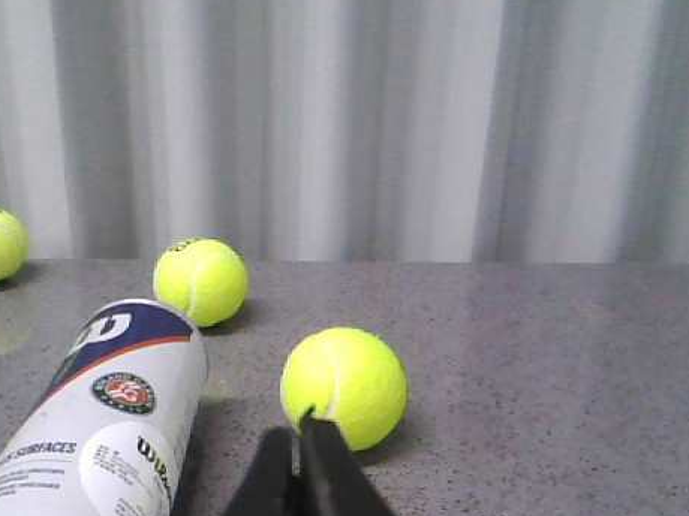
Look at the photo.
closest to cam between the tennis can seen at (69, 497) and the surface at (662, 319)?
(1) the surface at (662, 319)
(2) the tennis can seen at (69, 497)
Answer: (2)
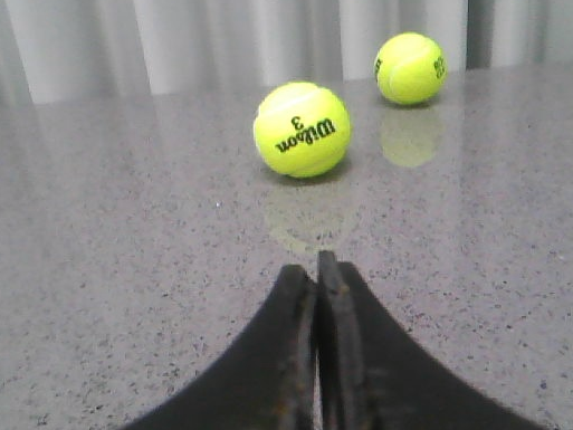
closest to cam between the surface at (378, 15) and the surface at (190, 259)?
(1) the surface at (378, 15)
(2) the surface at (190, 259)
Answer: (2)
